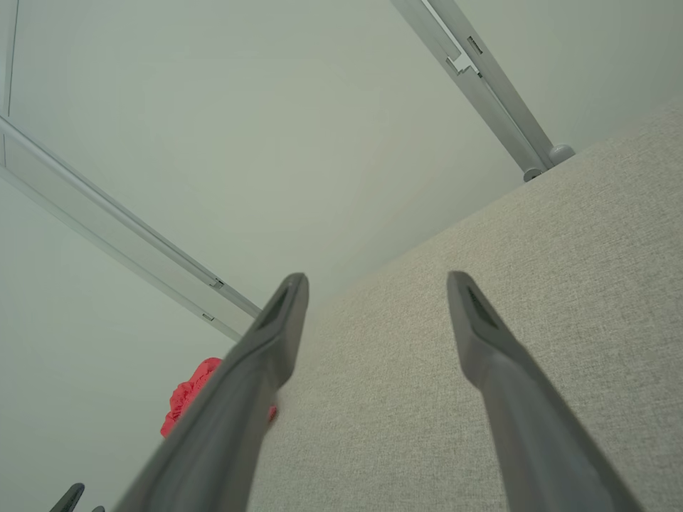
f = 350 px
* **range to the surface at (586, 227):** 27.0 centimeters
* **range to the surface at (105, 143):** 98.3 centimeters
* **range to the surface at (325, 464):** 33.1 centimeters
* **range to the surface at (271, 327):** 8.8 centimeters
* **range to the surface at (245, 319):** 127.3 centimeters
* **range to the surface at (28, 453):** 95.0 centimeters
